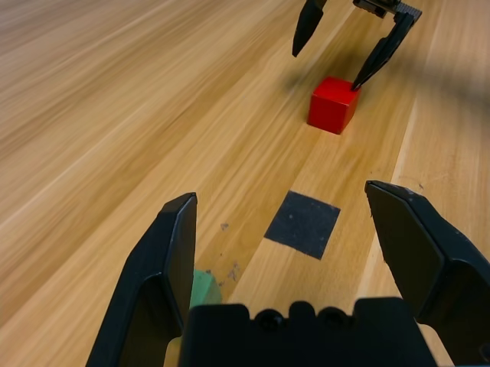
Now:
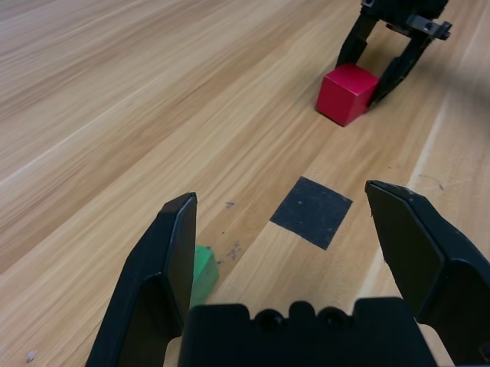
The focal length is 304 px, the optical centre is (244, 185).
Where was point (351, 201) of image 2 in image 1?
[338, 209]
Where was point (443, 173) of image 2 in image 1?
[422, 171]
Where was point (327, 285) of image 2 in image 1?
[325, 294]
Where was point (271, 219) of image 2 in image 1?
[265, 235]
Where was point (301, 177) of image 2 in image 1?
[289, 191]
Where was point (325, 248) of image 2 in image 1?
[319, 257]
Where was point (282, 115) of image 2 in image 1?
[265, 131]
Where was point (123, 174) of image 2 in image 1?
[118, 208]
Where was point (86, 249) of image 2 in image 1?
[90, 287]
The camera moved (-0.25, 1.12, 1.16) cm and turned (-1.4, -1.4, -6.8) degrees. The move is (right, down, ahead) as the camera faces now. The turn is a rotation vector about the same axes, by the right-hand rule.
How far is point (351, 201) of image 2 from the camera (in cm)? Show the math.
In image 1: (338, 209)
Lens distortion: small
Corrected for the turn = (338, 209) rotated by (1.4, 1.4, 6.8) degrees = (343, 213)
Shift in y = 213 - 201 = 12 px
Pixels from centre = 213 - 185 = 28 px
Depth = (focal length * move down - pixels from centre * move ahead) / shift = (304 * 1.12 - 28 * 1.16) / 12 = (340.48 - 32.48) / 12 = 308 / 12 = 25.7 cm
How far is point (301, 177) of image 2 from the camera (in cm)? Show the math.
In image 1: (289, 191)
Lens distortion: small
Corrected for the turn = (289, 191) rotated by (1.4, 1.4, 6.8) degrees = (296, 189)
Shift in y = 189 - 177 = 12 px
Pixels from centre = 189 - 185 = 4 px
Depth = (focal length * move down - pixels from centre * move ahead) / shift = (304 * 1.12 - 4 * 1.16) / 12 = (340.48 - 4.64) / 12 = 335.84 / 12 = 28.0 cm
